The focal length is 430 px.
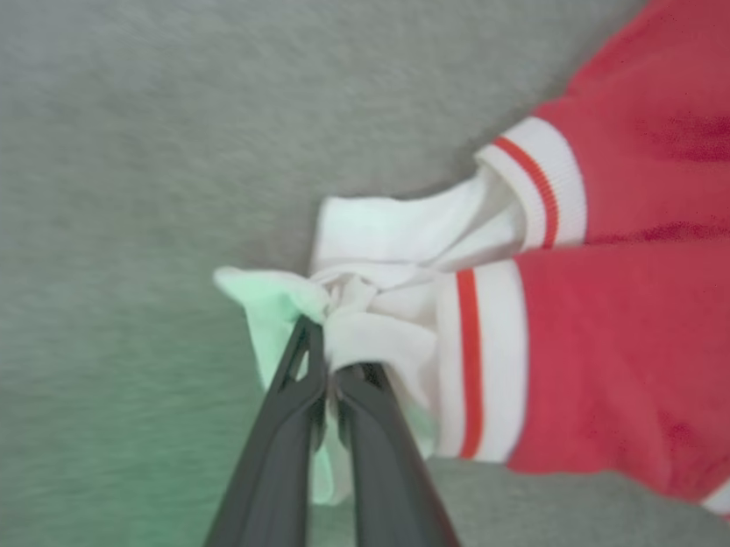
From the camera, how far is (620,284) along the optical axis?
11.6cm

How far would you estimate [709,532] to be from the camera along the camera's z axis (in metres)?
0.14

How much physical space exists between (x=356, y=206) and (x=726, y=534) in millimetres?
160

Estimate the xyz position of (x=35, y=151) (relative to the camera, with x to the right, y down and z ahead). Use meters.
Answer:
(-0.101, -0.037, 0.122)

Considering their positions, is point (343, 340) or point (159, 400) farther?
point (159, 400)

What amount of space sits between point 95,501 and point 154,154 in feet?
0.33

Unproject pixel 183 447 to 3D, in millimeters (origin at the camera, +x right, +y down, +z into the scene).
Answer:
(-51, 50, 121)

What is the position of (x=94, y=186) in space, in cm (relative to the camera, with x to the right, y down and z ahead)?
(-8.2, -2.6, 12.3)

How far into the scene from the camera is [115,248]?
122 mm

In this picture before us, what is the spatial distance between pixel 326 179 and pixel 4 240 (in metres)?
0.10

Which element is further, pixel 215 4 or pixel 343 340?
pixel 215 4

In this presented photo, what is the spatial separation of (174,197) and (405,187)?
0.07 meters

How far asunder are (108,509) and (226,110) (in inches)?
4.79

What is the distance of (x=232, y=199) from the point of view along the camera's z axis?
0.13 m

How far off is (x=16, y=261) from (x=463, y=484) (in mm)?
147

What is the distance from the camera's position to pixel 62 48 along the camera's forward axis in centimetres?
12.7

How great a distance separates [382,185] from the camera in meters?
0.13

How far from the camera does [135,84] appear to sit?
0.13m

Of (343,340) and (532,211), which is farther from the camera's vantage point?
(532,211)

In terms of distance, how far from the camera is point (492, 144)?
131mm

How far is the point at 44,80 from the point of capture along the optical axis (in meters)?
0.12
